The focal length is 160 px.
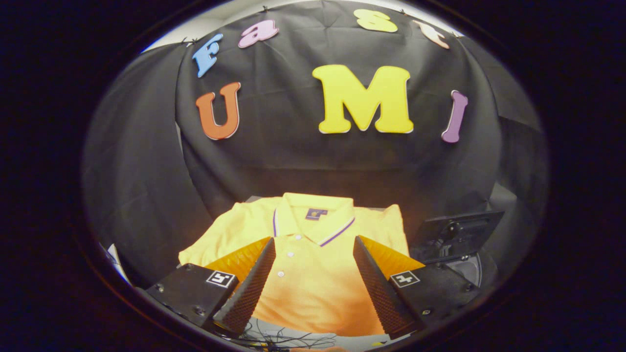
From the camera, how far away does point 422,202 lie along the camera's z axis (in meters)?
0.722

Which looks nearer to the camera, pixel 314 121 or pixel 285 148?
pixel 314 121

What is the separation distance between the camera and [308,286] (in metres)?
0.175

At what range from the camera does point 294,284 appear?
0.178 metres

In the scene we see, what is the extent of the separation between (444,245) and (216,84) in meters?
1.207

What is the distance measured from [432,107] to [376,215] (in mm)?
578

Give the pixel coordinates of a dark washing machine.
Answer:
(469, 269)

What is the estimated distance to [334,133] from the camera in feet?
1.929

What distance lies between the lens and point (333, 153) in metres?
0.638

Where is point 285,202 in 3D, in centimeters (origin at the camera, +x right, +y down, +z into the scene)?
(-7.3, 5.2, 36.3)

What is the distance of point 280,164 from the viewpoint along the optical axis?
70.5 cm

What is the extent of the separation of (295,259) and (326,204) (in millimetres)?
164

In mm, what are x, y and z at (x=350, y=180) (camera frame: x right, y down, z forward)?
(146, -12, 696)

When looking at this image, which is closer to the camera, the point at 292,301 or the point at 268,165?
the point at 292,301

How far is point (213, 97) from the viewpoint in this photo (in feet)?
1.877

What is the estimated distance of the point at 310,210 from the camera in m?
0.342

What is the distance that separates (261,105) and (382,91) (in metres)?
0.482

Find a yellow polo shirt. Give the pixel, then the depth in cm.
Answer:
(313, 274), 19.5 cm

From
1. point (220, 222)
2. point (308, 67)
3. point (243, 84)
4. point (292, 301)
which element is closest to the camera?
point (292, 301)
